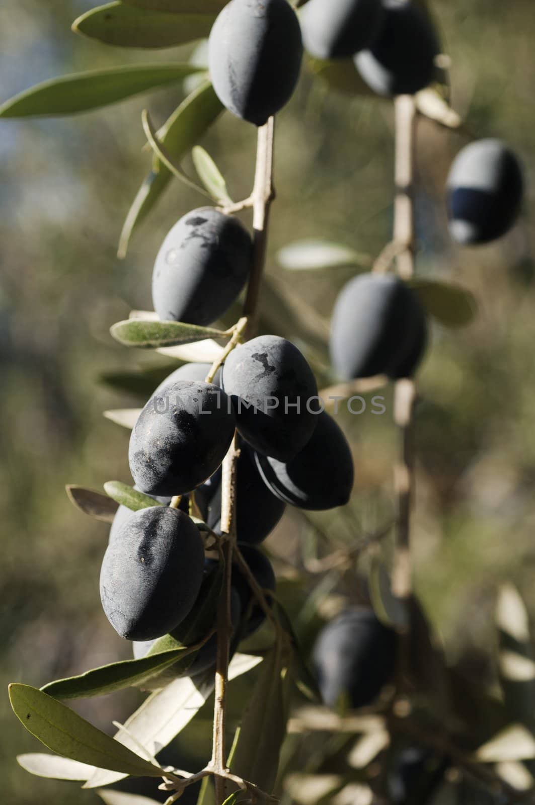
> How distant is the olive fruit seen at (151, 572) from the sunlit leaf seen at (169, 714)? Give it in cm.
3.3 centimeters
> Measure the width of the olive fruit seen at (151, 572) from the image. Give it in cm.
1.5 centimeters
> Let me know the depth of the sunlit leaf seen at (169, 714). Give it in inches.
7.0 inches
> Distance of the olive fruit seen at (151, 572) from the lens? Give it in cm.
15.8 centimeters
